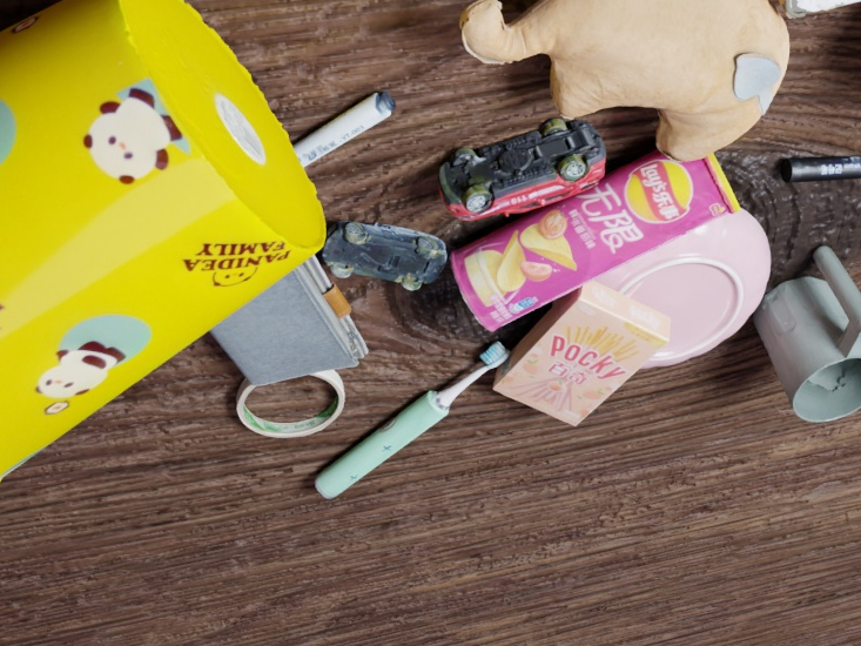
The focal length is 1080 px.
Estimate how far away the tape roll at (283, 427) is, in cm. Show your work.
Opposite edges: (235, 413), (345, 398)
Real span across the line of sight ≈ 9.1 cm
Span in pixels = √((345 - 235)² + (413 - 398)²) = 111 px
Distance = focal length · real span / span in pixels = 1080 · 9.1 / 111 = 88.5 cm
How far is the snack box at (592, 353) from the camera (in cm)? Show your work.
Opposite edges: (525, 405), (634, 300)
Real span across the line of sight ≈ 12.5 cm
Span in pixels = √((634 - 525)² + (405 - 300)²) = 151 px
Distance = focal length · real span / span in pixels = 1080 · 12.5 / 151 = 89.4 cm
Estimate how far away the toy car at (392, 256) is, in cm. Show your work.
Opposite edges: (324, 243), (446, 265)
Real span across the line of sight ≈ 9.1 cm
Span in pixels = √((446 - 324)² + (265 - 243)²) = 124 px
Distance = focal length · real span / span in pixels = 1080 · 9.1 / 124 = 79.3 cm
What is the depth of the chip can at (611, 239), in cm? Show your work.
Opposite edges: (461, 294), (721, 169)
Real span across the line of sight ≈ 21.6 cm
Span in pixels = √((721 - 461)² + (294 - 169)²) = 288 px
Distance = focal length · real span / span in pixels = 1080 · 21.6 / 288 = 81.0 cm
